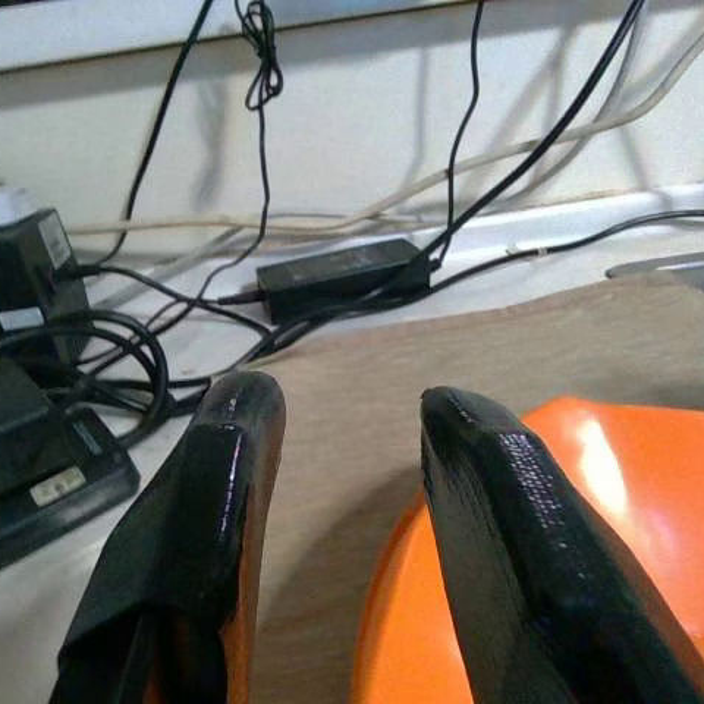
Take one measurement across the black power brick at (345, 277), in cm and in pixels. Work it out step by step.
Physical span ≈ 13.3 cm
Edge pixels: (262, 297), (427, 259)
Span in pixels = √((427 - 262)² + (297 - 259)²) = 169 px
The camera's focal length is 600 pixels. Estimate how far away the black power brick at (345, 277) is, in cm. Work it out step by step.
Depth = focal length · physical span / span in pixels = 600 · 13.3 / 169 = 47.2 cm
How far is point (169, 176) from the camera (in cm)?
47.3
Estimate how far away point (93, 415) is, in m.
0.33
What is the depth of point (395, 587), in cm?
15.4
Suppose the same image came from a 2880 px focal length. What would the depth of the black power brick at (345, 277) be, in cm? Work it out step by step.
Depth = focal length · physical span / span in pixels = 2880 · 13.3 / 169 = 226.7 cm
